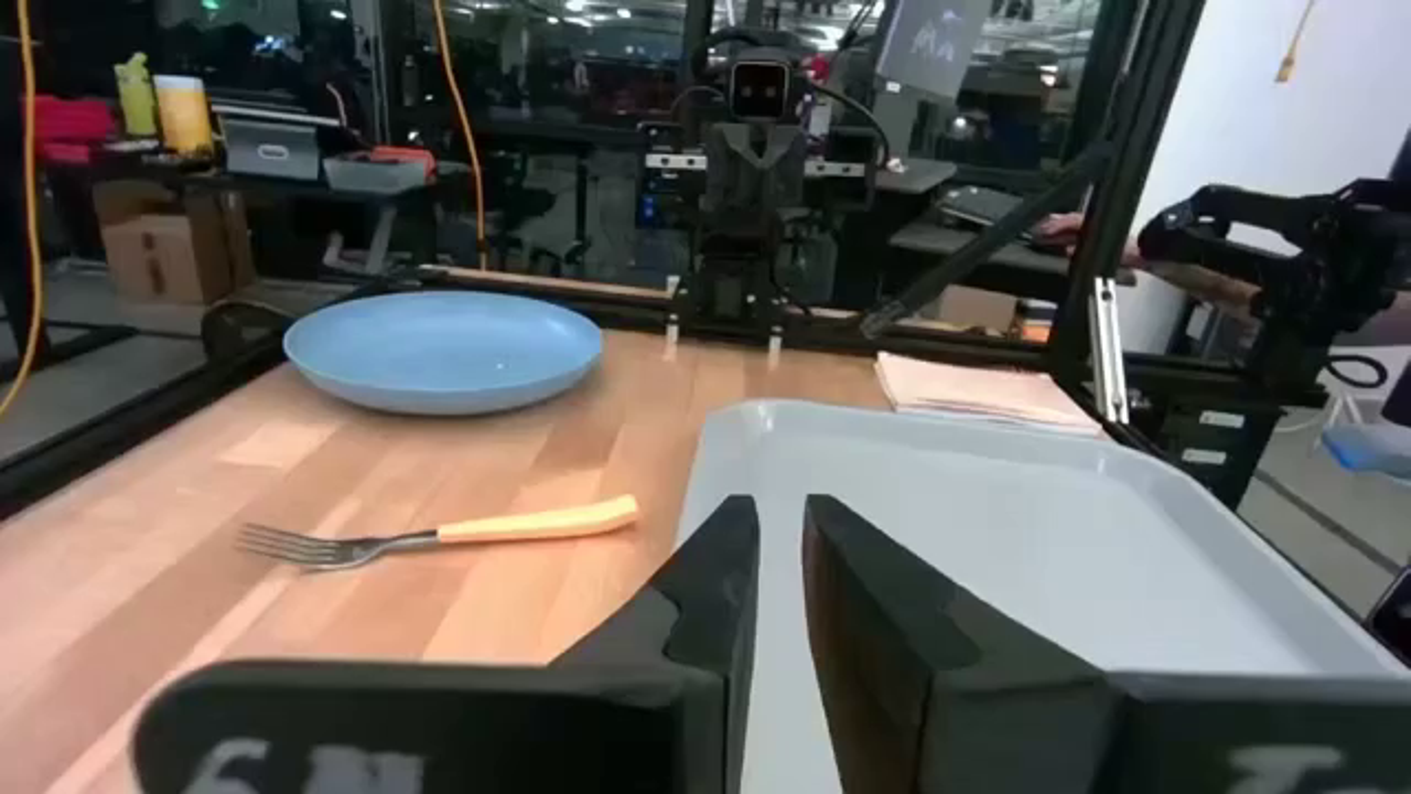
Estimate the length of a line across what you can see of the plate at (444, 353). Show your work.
Actual span ≈ 24.7 cm
Edges: (287, 352), (600, 352)
Span in the image = 600 − 287 = 313 px
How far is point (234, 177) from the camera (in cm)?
199.4
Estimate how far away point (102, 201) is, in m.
3.359
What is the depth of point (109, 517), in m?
0.383
